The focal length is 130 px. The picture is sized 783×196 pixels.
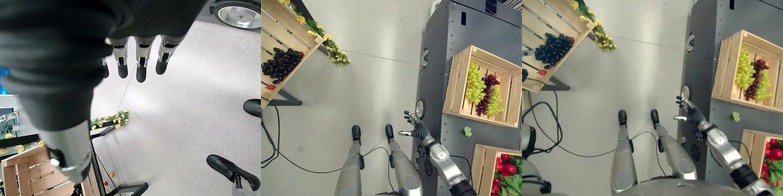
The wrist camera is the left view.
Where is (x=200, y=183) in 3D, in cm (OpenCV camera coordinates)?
(35.4, 36.7, 60.1)

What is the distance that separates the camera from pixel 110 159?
1.00m

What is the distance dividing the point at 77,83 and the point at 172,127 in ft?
2.33

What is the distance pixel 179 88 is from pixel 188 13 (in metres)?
0.66

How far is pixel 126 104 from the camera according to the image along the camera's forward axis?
0.92m

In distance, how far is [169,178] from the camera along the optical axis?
694 mm

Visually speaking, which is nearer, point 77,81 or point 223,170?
point 77,81

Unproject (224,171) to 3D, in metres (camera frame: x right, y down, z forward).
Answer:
(0.403, 0.271, 0.519)

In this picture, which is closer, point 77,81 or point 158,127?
point 77,81

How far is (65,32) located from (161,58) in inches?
4.97

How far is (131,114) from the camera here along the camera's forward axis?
886 mm

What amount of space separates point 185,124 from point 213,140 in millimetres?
131

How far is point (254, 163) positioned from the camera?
48.4cm

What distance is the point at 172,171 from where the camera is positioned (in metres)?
0.69

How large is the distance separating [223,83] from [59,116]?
68.7cm

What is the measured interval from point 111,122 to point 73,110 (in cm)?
80.4

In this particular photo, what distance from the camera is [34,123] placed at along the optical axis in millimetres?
64

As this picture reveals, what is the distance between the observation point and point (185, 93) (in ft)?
2.16

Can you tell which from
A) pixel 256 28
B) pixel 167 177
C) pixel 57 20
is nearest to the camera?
pixel 57 20

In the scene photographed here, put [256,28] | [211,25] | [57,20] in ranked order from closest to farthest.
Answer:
1. [57,20]
2. [256,28]
3. [211,25]

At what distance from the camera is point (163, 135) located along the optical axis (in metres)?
0.72

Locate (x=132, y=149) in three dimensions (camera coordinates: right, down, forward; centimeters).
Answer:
(5.3, 30.2, 86.7)

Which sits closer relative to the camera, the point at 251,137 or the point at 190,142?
the point at 251,137
